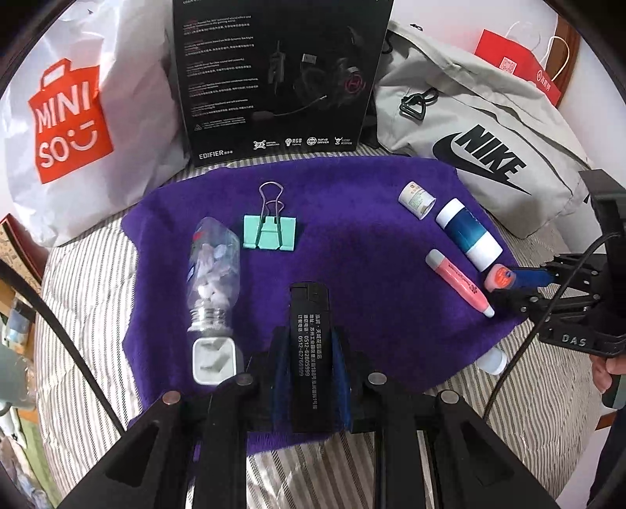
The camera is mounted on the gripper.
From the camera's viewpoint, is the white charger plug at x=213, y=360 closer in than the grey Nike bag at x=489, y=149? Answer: yes
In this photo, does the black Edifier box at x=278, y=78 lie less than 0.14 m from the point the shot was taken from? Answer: no
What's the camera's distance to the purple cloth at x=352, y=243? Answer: Roughly 0.204 m.
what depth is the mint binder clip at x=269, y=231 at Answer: Looks like 0.185 m.
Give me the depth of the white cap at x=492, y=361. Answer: Maybe 0.147 m.
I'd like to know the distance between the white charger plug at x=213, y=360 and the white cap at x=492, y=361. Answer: Straight line: 0.208 m.
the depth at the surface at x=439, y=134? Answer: That's 0.225 m.
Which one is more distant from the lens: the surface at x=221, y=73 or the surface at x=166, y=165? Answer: Farther: the surface at x=166, y=165
